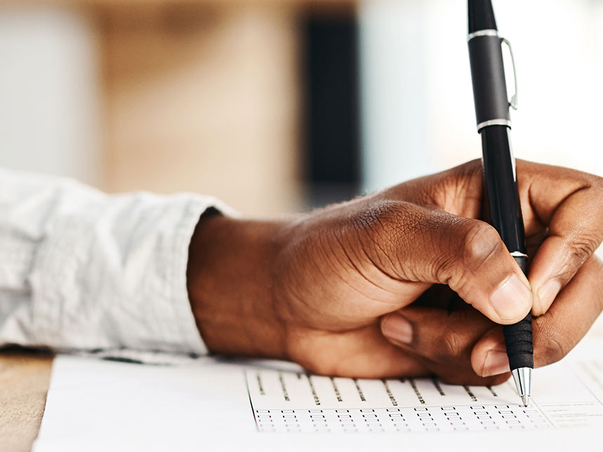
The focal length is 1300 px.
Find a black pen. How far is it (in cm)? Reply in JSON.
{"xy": [498, 161], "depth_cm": 41.6}
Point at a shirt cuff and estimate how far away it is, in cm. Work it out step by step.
Pixel: (119, 276)
Endpoints: (40, 344), (214, 198)
Apparent size = √((214 − 40)² + (344 − 198)²) = 227 px
Real size ≈ 8.0 cm
Distance from the camera = focal length × real size ÷ apparent size = 1300 × 8.0 ÷ 227 = 45.8 cm
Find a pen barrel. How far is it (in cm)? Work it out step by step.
Pixel: (505, 227)
Endpoints: (495, 125), (524, 366)
Apparent size = √((524 − 495)² + (366 − 125)²) = 243 px
Real size ≈ 7.7 cm
Distance from the camera = focal length × real size ÷ apparent size = 1300 × 7.7 ÷ 243 = 41.2 cm
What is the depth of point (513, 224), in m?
0.409
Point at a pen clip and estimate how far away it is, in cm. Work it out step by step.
Pixel: (514, 74)
Endpoints: (505, 38), (515, 110)
Apparent size = √((515 − 505)² + (110 − 38)²) = 73 px
Real size ≈ 2.4 cm
Distance from the camera = focal length × real size ÷ apparent size = 1300 × 2.4 ÷ 73 = 42.7 cm
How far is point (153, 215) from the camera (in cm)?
47.0
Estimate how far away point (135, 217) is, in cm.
47.2
